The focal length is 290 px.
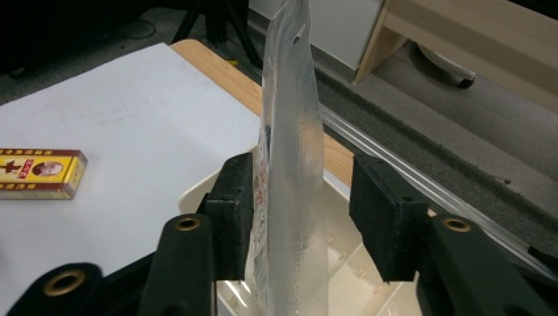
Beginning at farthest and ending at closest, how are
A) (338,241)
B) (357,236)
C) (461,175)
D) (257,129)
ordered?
(461,175) → (257,129) → (338,241) → (357,236)

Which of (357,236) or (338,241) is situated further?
(338,241)

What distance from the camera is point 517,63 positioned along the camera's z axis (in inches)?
39.64

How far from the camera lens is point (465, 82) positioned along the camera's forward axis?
157.2 cm

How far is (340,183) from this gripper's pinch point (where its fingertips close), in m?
0.302

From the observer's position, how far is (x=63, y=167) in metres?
0.337

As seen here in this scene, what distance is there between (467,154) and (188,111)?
1.298 metres

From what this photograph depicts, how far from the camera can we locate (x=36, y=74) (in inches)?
51.68

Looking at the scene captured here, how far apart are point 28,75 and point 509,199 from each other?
7.129 ft

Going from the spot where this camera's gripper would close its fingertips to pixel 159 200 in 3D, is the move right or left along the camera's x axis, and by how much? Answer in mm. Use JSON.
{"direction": "left", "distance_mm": 155}

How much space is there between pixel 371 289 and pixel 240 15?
1482 mm

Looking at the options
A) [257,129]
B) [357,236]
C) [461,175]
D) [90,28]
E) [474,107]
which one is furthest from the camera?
[474,107]

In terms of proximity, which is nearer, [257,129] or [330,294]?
[330,294]

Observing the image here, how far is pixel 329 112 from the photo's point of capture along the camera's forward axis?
134.1 centimetres

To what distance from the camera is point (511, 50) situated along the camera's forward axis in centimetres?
99.8

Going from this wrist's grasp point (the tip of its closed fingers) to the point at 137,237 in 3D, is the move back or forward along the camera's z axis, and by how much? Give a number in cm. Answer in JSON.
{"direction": "forward", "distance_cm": 21.0}

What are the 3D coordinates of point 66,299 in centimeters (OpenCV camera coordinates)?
(-3.8, 2.5, 5.1)

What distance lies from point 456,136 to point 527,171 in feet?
1.052

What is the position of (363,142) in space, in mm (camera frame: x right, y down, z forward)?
(378, -70, 1257)

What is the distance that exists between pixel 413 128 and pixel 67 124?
1334 mm

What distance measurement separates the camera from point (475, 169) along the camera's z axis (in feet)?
4.047

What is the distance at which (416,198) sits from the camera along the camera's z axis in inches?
2.87

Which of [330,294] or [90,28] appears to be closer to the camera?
[330,294]

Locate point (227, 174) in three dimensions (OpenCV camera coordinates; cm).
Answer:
(-1.6, 0.5, 8.8)

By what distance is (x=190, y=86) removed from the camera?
47.6 cm

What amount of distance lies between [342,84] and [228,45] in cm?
66.7

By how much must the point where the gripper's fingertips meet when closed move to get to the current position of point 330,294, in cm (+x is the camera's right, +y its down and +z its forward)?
(4.8, 13.8, 19.4)
